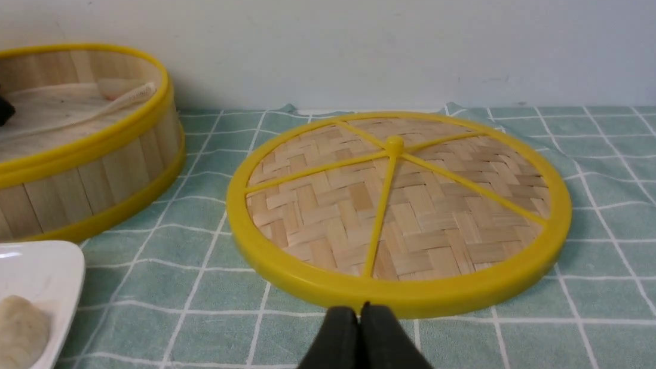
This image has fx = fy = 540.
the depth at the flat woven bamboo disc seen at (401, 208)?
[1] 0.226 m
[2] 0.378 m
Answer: [2] 0.378 m
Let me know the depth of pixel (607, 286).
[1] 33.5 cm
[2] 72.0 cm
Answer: [1] 33.5 cm
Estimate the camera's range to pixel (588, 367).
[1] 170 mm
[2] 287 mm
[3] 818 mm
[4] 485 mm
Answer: [2] 287 mm
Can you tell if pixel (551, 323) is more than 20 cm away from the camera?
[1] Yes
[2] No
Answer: [1] Yes
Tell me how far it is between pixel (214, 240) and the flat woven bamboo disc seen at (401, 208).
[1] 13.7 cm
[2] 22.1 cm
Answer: [1] 13.7 cm
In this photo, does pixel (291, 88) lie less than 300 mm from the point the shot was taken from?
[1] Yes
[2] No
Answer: [2] No
